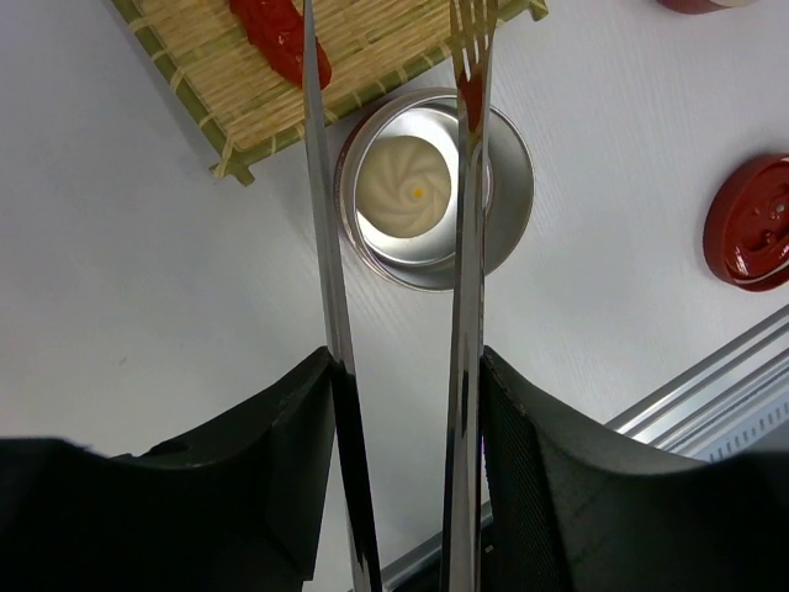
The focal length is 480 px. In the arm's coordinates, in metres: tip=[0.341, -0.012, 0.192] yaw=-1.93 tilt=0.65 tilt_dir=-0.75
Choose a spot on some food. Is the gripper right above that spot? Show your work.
Food: at (403, 188)
Going straight down, the gripper lands at: (331, 253)
Offset right in the picture: about 0.037 m
Offset up in the picture: about 0.044 m
Picture right, in the arm's axes = (cos(yaw), sin(yaw)) = (cos(-1.93), sin(-1.93)) = (-0.352, -0.936)
Picture up, in the arm's axes = (-sin(yaw), cos(yaw)) = (0.936, -0.352)
Move = offset right * picture right + offset up * picture up = 0.037 * (-0.352, -0.936) + 0.044 * (0.936, -0.352) = (0.028, -0.050) m
Goal = tip + move = (0.341, -0.012) + (0.028, -0.050) = (0.369, -0.062) m
Length of the move = sqrt(0.028^2 + (-0.050)^2) = 0.057 m
Lined up (within 0.02 m)? 0.057 >= 0.02, so no
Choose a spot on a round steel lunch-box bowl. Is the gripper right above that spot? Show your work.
Round steel lunch-box bowl: at (421, 262)
Going straight down, the gripper lands at: (331, 253)
Offset right in the picture: about 0.058 m
Offset up in the picture: about -0.007 m
Picture right, in the arm's axes = (cos(yaw), sin(yaw)) = (cos(-1.93), sin(-1.93)) = (-0.352, -0.936)
Picture up, in the arm's axes = (-sin(yaw), cos(yaw)) = (0.936, -0.352)
Move = offset right * picture right + offset up * picture up = 0.058 * (-0.352, -0.936) + (-0.007) * (0.936, -0.352) = (-0.027, -0.052) m
Goal = tip + move = (0.341, -0.012) + (-0.027, -0.052) = (0.314, -0.064) m
Length of the move = sqrt((-0.027)^2 + (-0.052)^2) = 0.059 m
Lined up (within 0.02 m)? 0.059 >= 0.02, so no
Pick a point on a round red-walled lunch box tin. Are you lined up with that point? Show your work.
Round red-walled lunch box tin: at (746, 228)
Going straight down, the gripper lands at: (331, 253)
Offset right in the picture: about 0.353 m
Offset up in the picture: about -0.001 m
Picture right, in the arm's axes = (cos(yaw), sin(yaw)) = (cos(-1.93), sin(-1.93)) = (-0.352, -0.936)
Picture up, in the arm's axes = (-sin(yaw), cos(yaw)) = (0.936, -0.352)
Move = offset right * picture right + offset up * picture up = 0.353 * (-0.352, -0.936) + (-0.001) * (0.936, -0.352) = (-0.125, -0.330) m
Goal = tip + move = (0.341, -0.012) + (-0.125, -0.330) = (0.216, -0.342) m
Length of the move = sqrt((-0.125)^2 + (-0.330)^2) = 0.353 m
Lined up (within 0.02 m)? 0.353 >= 0.02, so no
